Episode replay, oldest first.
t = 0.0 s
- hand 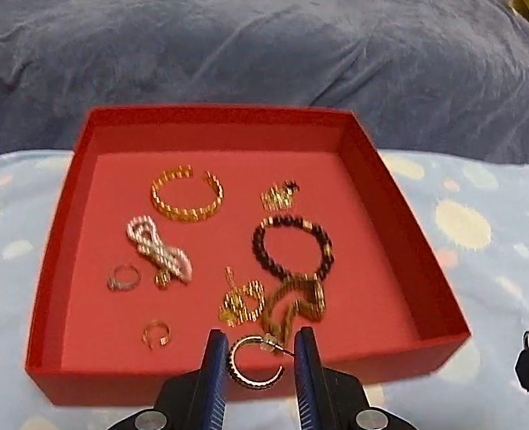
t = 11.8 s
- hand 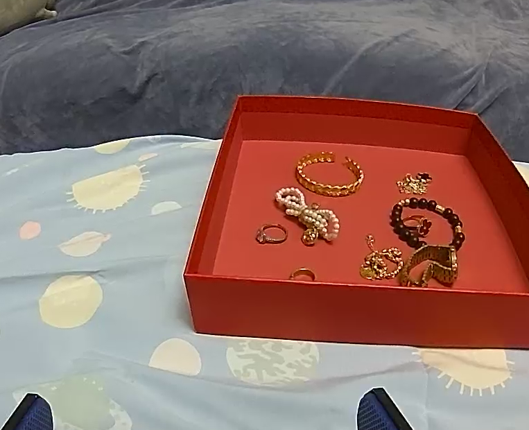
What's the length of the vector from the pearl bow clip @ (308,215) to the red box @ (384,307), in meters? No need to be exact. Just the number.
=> 0.11
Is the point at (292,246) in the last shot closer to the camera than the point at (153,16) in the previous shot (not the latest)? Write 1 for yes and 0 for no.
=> 1
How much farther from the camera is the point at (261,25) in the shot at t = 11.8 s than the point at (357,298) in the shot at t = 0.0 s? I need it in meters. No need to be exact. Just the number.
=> 0.54
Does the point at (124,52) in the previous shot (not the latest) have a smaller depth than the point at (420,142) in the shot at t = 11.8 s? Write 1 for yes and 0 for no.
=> 0
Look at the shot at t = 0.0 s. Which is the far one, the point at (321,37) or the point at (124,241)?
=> point at (321,37)
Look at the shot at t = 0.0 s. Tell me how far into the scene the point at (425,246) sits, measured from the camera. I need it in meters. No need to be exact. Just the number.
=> 0.26
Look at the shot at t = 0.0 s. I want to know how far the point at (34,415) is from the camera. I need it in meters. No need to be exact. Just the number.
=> 0.18
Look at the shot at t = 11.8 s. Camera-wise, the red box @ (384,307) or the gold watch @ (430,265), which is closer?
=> red box
